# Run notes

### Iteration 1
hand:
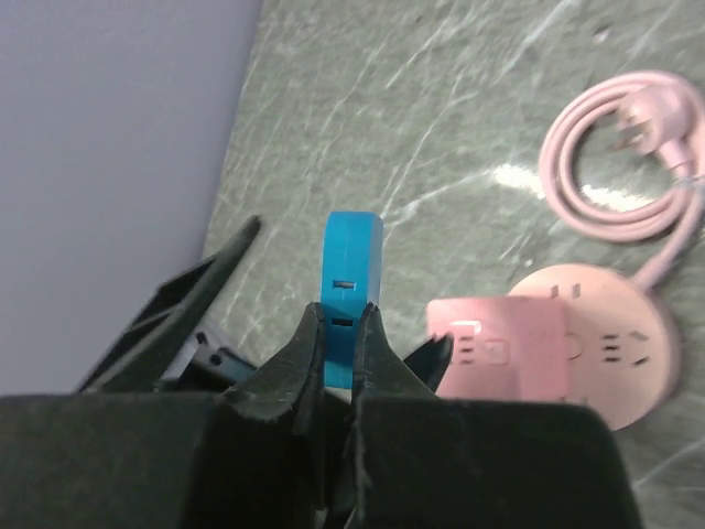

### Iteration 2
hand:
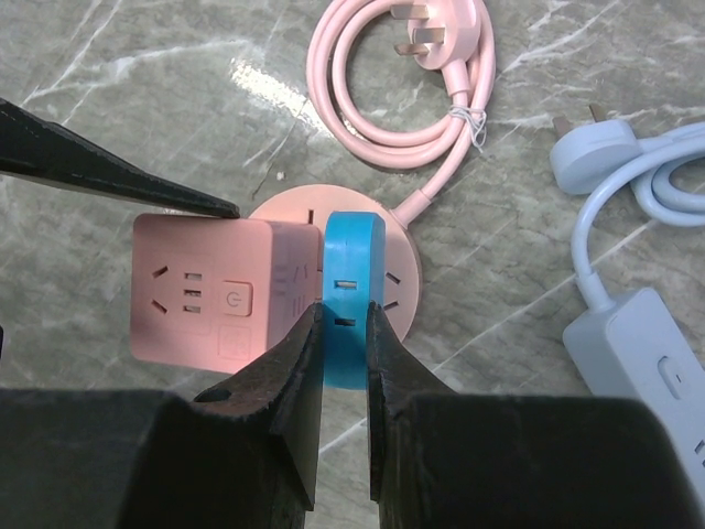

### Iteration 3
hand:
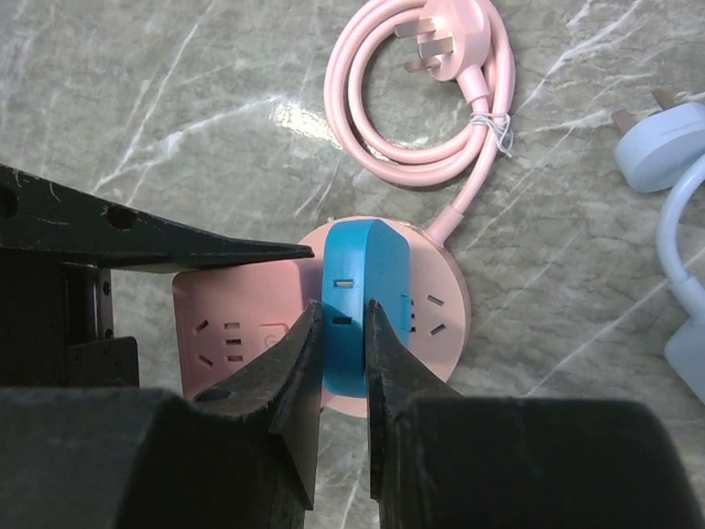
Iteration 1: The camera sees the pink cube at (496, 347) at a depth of 227 millimeters.
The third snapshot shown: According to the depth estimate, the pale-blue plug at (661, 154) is 167 millimeters from the camera.
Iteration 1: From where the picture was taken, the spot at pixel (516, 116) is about 327 millimeters away.
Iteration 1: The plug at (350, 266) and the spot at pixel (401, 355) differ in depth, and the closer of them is the plug at (350, 266).
